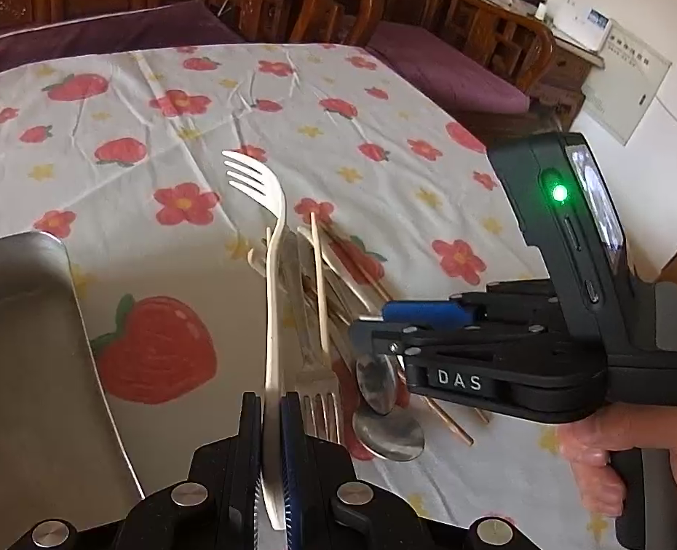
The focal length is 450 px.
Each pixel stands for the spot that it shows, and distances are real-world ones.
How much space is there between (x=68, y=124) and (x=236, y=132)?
7.06 inches

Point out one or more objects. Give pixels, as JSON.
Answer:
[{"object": "cream plastic fork", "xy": [268, 266]}]

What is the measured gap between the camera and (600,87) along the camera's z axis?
147.3 centimetres

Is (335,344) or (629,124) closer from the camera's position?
(335,344)

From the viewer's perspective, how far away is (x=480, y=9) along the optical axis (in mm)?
1240

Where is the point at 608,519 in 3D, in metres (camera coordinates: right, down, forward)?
(0.217, 0.180, 0.261)

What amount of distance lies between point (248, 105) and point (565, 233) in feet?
1.397

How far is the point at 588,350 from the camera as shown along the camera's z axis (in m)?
0.150

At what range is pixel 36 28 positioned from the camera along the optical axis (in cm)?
77.8

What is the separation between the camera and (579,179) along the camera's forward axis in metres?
0.137

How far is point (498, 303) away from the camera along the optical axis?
24.3cm

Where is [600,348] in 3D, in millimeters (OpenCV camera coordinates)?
(100, 26, 147)

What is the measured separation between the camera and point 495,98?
1.064m

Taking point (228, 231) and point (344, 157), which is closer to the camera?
point (228, 231)

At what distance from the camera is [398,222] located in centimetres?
40.7

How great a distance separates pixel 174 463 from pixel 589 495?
220mm

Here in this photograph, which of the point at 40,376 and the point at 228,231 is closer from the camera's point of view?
the point at 40,376

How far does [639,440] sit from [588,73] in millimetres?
1819
